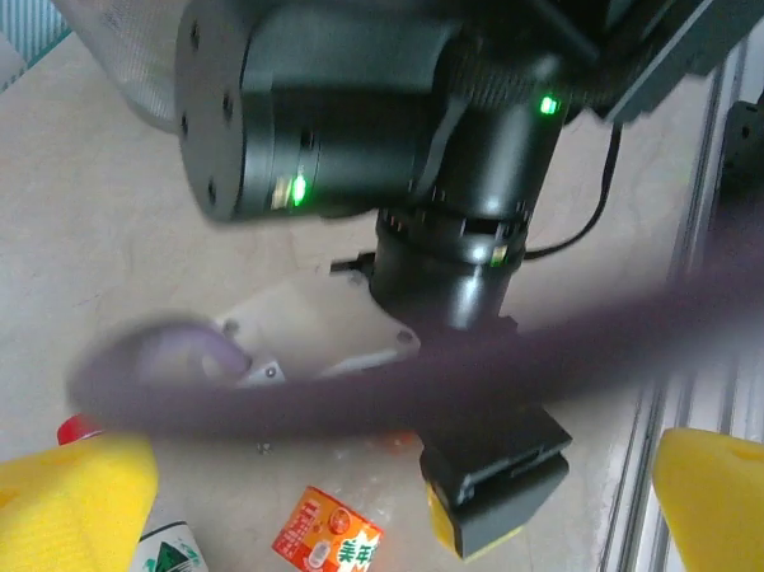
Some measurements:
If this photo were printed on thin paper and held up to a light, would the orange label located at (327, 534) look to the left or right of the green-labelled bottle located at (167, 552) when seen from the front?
right
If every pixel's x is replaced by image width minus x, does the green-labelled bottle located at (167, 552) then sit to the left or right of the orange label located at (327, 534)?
right
